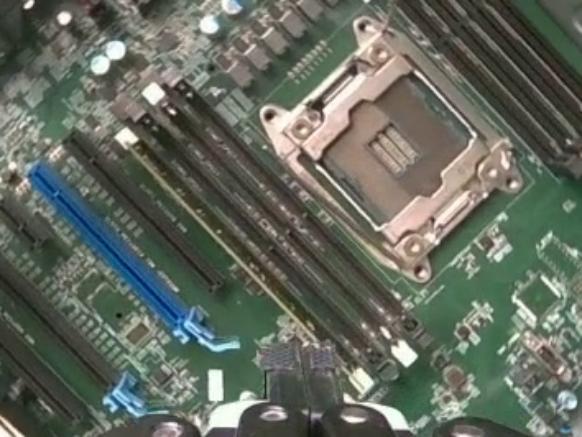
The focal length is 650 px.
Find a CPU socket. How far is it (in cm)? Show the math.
Pixel: (385, 142)
Endpoints: (325, 80), (465, 220)
Span in pixels = √((465 − 325)² + (220 − 80)²) = 198 px
True span ≈ 8.5 cm
Depth = focal length × true span ÷ span in pixels = 650 × 8.5 ÷ 198 = 27.9 cm
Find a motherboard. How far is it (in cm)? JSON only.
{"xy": [295, 120], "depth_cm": 27.5}
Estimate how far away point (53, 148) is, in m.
0.281
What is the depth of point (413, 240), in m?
0.277
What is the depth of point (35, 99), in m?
0.280
